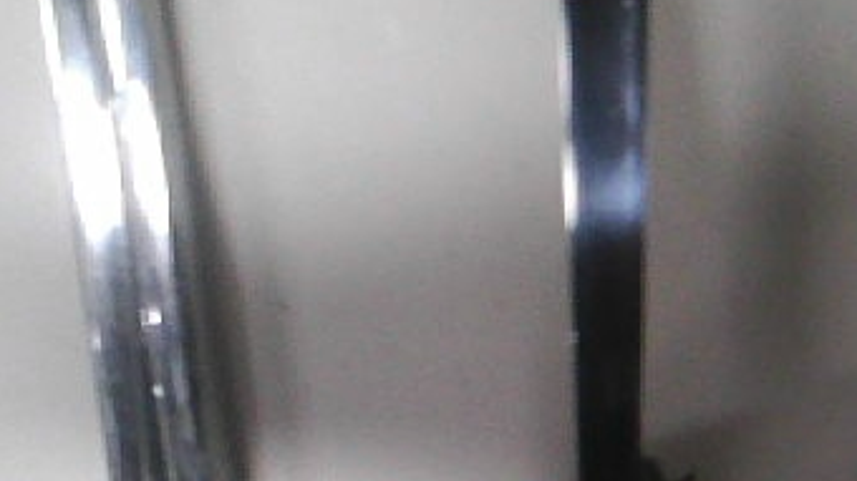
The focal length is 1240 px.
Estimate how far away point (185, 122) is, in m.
0.119
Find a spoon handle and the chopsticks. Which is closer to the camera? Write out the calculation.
Spoon handle: pixel (606, 132), depth: about 10.2 cm
Chopsticks: pixel (122, 305), depth: about 12.5 cm
Compare the depths: 10.2 < 12.5
Closer: spoon handle
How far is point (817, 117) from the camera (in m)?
0.115
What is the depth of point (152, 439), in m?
0.129
